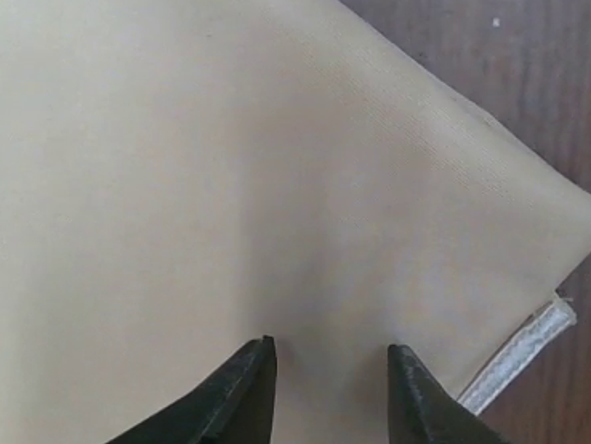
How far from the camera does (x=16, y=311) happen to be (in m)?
0.163

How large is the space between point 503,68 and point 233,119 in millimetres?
64

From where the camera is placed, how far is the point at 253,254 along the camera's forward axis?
155 mm

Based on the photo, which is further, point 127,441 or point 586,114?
point 586,114

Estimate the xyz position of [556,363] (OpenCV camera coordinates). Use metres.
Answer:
(0.068, 0.036, 0.154)

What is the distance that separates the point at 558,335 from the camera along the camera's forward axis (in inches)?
5.99

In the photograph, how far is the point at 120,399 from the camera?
0.544 ft

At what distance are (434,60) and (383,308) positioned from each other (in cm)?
6.1

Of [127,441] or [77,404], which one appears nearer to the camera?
[127,441]

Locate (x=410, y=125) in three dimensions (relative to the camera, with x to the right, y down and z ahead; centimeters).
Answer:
(2.7, -2.2, 14.6)

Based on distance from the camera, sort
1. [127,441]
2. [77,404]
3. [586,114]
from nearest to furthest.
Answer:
[127,441]
[586,114]
[77,404]

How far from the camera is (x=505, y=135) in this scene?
144 mm

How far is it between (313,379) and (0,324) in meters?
0.080

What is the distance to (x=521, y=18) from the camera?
0.139 metres

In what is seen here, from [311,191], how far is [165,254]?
0.039 meters

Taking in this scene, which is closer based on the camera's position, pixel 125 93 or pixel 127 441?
pixel 127 441

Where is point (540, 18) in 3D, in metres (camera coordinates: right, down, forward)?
(0.056, -0.046, 0.138)

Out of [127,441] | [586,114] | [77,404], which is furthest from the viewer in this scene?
[77,404]

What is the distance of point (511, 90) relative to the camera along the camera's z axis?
142 mm

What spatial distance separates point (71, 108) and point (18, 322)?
56 mm

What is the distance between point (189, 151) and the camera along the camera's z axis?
0.152m

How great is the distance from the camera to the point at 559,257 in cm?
14.8

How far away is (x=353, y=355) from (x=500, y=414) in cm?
4.3
